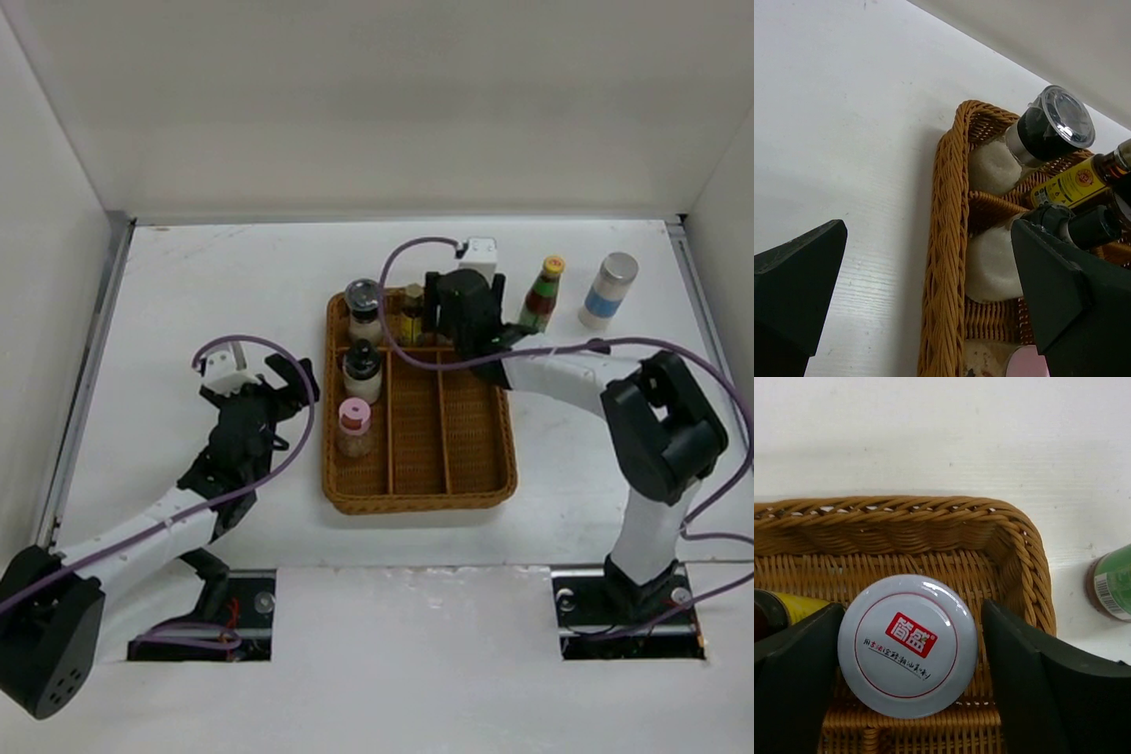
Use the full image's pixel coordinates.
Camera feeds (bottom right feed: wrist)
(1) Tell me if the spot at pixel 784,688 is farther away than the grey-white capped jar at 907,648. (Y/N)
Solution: N.
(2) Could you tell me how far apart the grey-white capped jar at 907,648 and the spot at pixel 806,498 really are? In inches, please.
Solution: 4.8 in.
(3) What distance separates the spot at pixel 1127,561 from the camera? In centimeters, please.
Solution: 19.3 cm.
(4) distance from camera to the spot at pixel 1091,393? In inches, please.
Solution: 11.2 in.
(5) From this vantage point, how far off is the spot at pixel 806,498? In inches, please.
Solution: 7.6 in.
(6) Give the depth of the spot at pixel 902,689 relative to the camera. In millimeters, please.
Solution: 130 mm.
